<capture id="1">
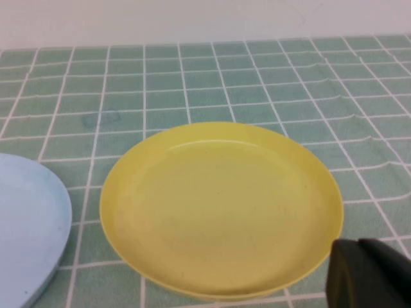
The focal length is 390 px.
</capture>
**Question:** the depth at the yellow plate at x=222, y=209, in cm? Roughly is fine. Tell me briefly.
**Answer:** 32 centimeters from the camera.

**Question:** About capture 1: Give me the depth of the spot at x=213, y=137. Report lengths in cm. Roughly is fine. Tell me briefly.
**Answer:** The spot at x=213, y=137 sits about 38 centimeters away.

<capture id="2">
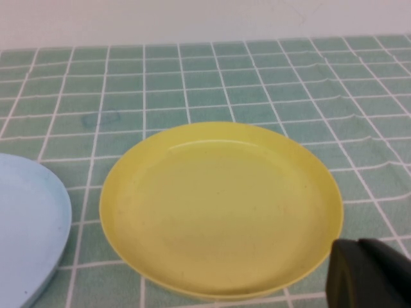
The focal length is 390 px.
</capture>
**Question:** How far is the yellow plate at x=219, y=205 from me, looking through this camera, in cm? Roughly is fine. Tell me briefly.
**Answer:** Around 32 centimeters.

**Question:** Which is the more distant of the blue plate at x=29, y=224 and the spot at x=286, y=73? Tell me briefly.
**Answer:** That's the spot at x=286, y=73.

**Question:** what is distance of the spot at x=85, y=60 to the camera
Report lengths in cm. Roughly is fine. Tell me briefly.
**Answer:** Around 49 centimeters.

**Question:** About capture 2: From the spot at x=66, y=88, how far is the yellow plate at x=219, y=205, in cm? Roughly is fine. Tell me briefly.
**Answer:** Straight line: 24 centimeters.

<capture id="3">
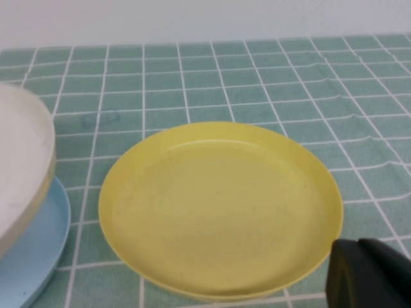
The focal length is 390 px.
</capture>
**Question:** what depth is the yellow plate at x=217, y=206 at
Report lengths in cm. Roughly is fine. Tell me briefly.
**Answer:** The camera is 32 centimeters from the yellow plate at x=217, y=206.

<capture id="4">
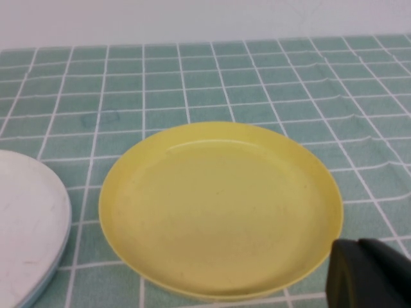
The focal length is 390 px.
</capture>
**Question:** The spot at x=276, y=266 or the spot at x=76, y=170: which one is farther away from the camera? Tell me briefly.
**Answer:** The spot at x=76, y=170.

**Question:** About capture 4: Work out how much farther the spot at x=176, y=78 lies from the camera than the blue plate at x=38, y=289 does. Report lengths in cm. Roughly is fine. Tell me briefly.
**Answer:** Close to 21 centimeters.

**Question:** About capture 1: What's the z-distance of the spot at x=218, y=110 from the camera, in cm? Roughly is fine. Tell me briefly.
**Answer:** Close to 42 centimeters.

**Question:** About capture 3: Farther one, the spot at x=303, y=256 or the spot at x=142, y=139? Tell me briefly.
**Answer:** Probably the spot at x=142, y=139.

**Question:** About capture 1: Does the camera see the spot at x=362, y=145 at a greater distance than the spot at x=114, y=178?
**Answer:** yes

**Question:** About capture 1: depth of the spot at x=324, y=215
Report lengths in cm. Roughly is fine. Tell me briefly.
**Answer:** Close to 31 centimeters.

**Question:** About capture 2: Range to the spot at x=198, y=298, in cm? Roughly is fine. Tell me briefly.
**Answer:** 25 centimeters.

